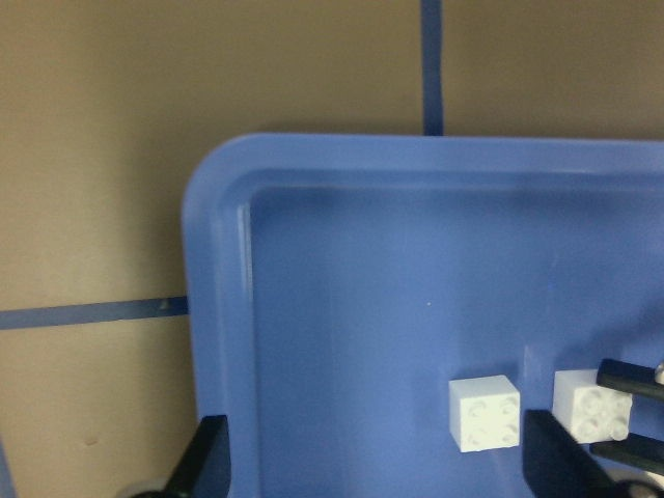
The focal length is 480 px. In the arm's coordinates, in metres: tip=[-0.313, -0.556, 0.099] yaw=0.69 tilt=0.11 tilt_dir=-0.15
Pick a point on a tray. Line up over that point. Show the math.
Tray: pixel (367, 270)
Where the gripper would land: (344, 317)
Offset right in the image ≈ 0.014 m
Offset up in the image ≈ 0.026 m
Image right, in the arm's axes = (cos(yaw), sin(yaw)) = (cos(0.69), sin(0.69)) = (0.771, 0.637)
Image up, in the arm's axes = (-sin(yaw), cos(yaw)) = (-0.637, 0.771)
Move = offset right × image right + offset up × image up = 0.014 × (0.771, 0.637) + 0.026 × (-0.637, 0.771) = (-0.006, 0.029) m
New position = tip + move = (-0.313, -0.556) + (-0.006, 0.029) = (-0.319, -0.527) m
Length of the move = √((-0.006)² + 0.029²) = 0.030 m
Already lined up (within 0.02 m)? 0.030 ≥ 0.02, so no
